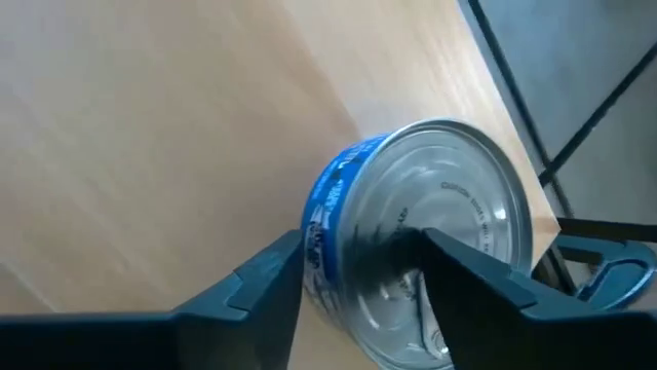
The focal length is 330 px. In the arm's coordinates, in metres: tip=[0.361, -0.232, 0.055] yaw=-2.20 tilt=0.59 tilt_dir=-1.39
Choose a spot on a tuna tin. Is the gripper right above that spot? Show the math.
Tuna tin: pixel (427, 176)
Where the gripper would land: (366, 242)
Error right in the image ≈ 0.015 m
Error up in the image ≈ 0.021 m
Image right, in the arm's axes = (cos(yaw), sin(yaw)) = (cos(-2.20), sin(-2.20)) = (-0.589, -0.808)
Image up, in the arm's axes = (-sin(yaw), cos(yaw)) = (0.808, -0.589)
Move = error right * image right + error up * image up = 0.015 * (-0.589, -0.808) + 0.021 * (0.808, -0.589) = (0.008, -0.024) m
Goal = tip + move = (0.361, -0.232) + (0.008, -0.024) = (0.369, -0.256) m
Distance to move = sqrt(0.008^2 + (-0.024)^2) = 0.025 m
Lined up (within 0.02 m)? 0.025 >= 0.02, so no
